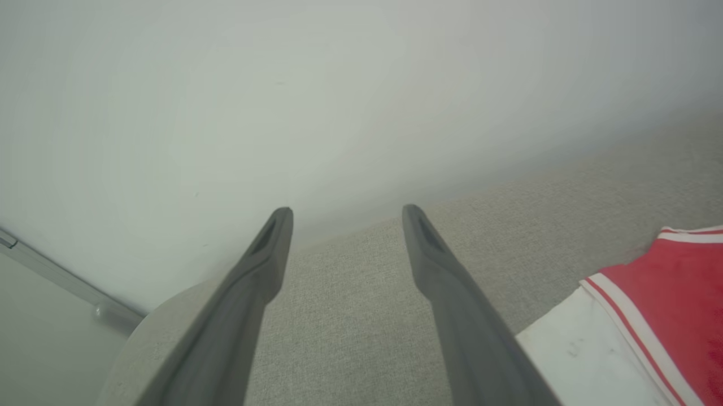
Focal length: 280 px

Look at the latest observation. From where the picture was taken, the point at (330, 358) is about 226 mm away.
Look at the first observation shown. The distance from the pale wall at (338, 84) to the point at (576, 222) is 321 mm.
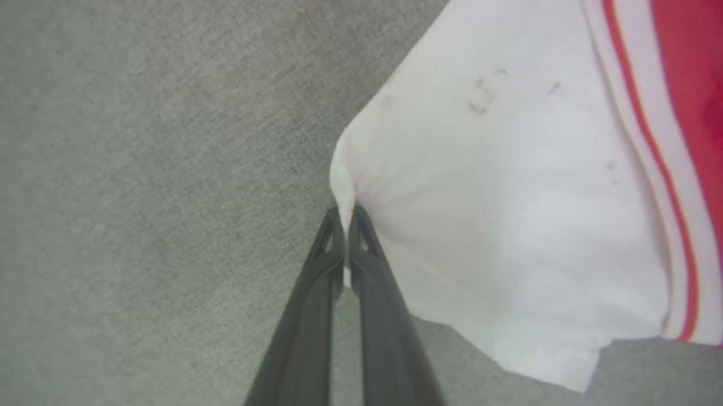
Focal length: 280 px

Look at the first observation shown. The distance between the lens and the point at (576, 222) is 259 mm.
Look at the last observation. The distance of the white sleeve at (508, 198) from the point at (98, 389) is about 218 mm.
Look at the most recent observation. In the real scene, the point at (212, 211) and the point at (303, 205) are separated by 37 mm, point to point.
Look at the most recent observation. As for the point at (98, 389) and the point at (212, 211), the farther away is the point at (98, 389).
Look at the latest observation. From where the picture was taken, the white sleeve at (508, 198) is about 96 mm away.
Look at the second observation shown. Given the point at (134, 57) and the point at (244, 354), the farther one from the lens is the point at (244, 354).
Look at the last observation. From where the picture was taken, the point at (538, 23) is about 86 mm away.
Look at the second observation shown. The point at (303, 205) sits 103 mm from the camera.
